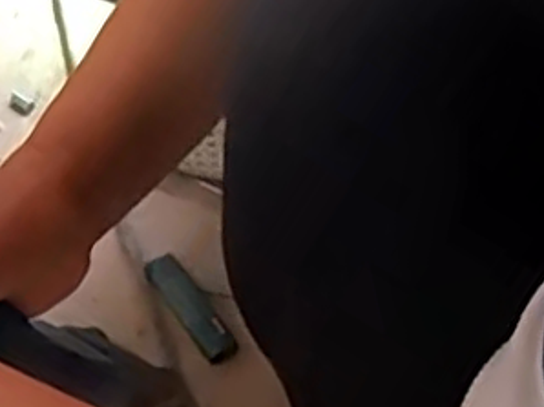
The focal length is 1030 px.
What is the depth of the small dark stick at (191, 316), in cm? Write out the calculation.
Opposite edges: (152, 258), (231, 359)
Physical size: about 8.1 cm
Apparent size = sqrt((231 - 152)^2 + (359 - 258)^2) = 128 px
Distance from the camera = focal length * physical size / apparent size = 1030 * 8.1 / 128 = 65.2 cm
